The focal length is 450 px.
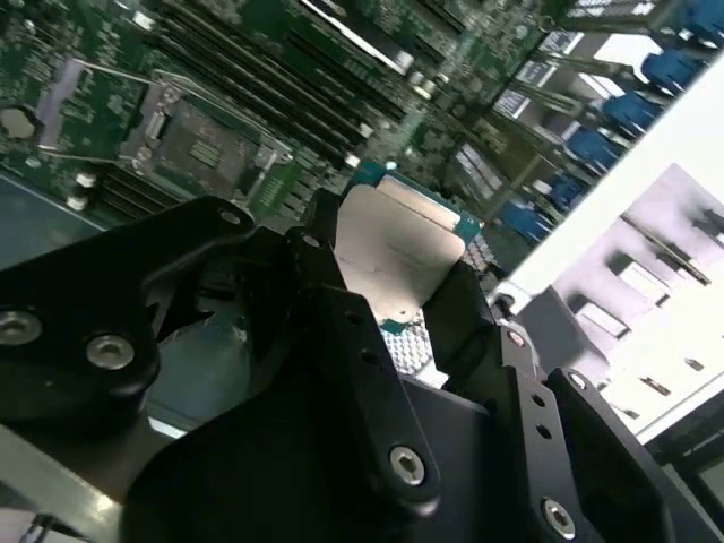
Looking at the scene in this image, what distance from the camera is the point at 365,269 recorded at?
0.147m

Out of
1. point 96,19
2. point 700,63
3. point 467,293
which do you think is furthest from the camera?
point 96,19

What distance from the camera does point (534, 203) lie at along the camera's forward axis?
211 mm

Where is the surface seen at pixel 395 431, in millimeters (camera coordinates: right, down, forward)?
(5, 24, 65)

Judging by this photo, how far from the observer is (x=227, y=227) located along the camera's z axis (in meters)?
0.100

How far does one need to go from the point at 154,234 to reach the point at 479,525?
0.076 m

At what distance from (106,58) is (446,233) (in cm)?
26.9

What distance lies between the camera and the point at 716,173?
339 millimetres

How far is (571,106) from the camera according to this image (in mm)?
212

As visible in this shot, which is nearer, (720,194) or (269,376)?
(269,376)

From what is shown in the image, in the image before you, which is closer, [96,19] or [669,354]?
[96,19]

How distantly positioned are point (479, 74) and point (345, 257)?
0.209 metres

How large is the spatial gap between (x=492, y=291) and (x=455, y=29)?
179 millimetres

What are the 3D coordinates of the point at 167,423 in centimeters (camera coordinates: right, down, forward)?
(-10.2, 8.2, 23.6)

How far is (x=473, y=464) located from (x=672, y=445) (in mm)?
1848

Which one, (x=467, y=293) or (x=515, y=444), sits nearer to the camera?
(x=515, y=444)

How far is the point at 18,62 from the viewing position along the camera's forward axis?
11.21 inches

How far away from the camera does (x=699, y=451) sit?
4.542 ft

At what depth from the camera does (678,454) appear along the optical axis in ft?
4.718

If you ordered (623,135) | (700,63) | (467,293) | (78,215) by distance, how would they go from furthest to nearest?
(78,215), (623,135), (700,63), (467,293)

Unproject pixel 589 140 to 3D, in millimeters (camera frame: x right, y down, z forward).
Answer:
(101, -56, 195)

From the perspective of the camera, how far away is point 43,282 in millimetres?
66

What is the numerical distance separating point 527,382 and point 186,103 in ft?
0.931
